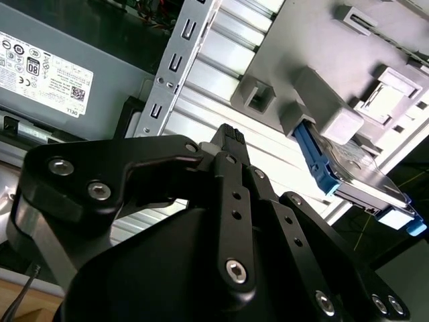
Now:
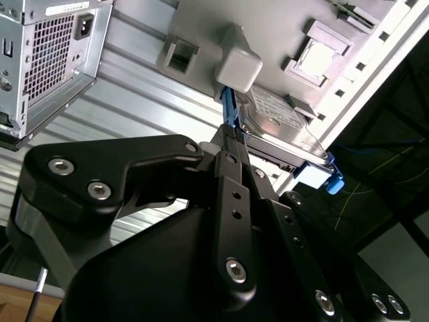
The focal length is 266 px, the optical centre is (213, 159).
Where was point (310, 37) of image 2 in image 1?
[379, 81]
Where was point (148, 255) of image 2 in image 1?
on the gripper
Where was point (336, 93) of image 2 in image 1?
[394, 129]
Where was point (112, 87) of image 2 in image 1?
[184, 119]
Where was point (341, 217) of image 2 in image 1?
[362, 233]
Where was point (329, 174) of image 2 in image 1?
[411, 218]
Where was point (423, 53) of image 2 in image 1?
out of view
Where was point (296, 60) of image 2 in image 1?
[364, 101]
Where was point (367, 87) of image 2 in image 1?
[427, 125]
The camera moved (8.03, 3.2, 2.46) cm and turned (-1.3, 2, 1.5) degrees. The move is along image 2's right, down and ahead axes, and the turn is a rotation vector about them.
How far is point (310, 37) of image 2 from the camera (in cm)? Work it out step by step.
In image 1: (379, 81)
Lens distortion: small
Corrected for the turn = (379, 81) rotated by (1.3, -2, -1.5) degrees = (365, 72)
Parallax in x = 365 - 310 = 55 px
Pixels from centre = 365 - 213 = 152 px
Depth = (focal length * move right - pixels from centre * move ahead) / parallax = (266 * 8.03 - 152 * 2.46) / 55 = (2135.98 - 373.92) / 55 = 1762.06 / 55 = 32.0 cm
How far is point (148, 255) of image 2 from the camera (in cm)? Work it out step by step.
In image 1: it moves with the camera, so can't triangulate
Estimated depth ≈ 6.6 cm
